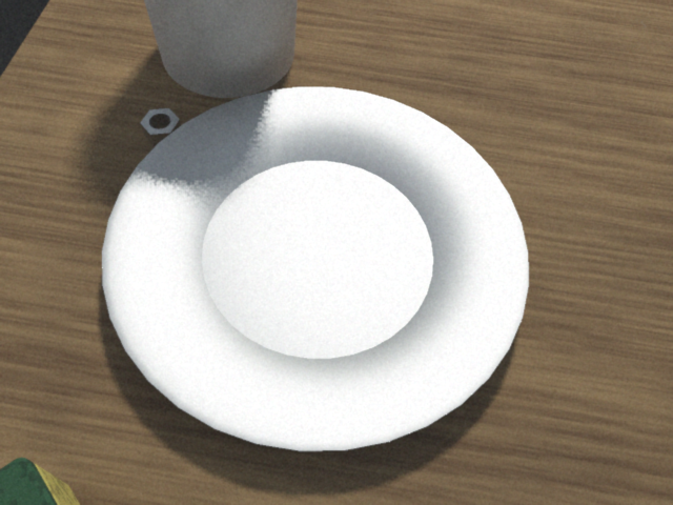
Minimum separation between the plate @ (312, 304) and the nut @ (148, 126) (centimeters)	0.8 centimetres
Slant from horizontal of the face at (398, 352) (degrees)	24 deg
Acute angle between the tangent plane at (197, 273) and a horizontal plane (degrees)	24 deg
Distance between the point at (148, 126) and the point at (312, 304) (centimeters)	12.1 centimetres
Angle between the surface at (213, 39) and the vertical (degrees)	3 deg
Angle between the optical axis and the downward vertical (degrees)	32 deg
